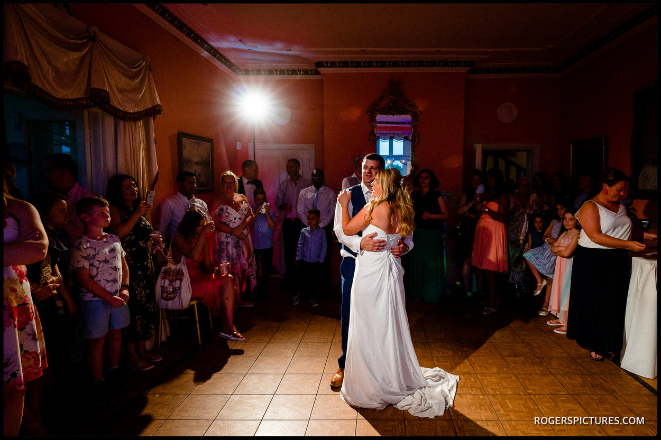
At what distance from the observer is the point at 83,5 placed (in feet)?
9.51

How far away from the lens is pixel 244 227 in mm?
4465

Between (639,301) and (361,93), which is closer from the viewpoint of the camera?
(639,301)

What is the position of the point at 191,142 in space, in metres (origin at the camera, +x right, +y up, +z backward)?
(-1.75, 0.98, -4.68)

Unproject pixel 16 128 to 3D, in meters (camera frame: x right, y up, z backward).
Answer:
(-2.74, 0.80, -3.25)

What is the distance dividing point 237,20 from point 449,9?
2.45 metres

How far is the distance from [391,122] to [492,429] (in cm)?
465

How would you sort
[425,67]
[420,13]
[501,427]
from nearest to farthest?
[501,427], [420,13], [425,67]

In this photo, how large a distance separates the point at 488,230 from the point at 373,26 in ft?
9.69

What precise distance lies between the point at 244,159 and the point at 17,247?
15.7ft

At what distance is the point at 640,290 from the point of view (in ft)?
9.82

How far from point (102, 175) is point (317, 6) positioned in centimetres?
280

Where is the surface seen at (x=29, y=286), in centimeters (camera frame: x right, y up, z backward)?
(-167, -37, -207)

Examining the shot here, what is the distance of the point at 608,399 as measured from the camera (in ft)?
8.82

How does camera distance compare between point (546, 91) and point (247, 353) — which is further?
point (546, 91)

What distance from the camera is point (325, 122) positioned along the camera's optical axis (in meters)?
6.02

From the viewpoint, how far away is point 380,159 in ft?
9.16

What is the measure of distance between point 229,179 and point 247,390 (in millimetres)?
2470

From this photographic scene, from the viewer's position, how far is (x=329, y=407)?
2.62m

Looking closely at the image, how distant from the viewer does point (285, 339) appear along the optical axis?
385 cm

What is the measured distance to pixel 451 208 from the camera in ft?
19.6

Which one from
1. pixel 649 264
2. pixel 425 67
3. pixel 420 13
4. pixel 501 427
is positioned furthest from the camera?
pixel 425 67

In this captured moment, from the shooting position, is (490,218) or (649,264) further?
(490,218)
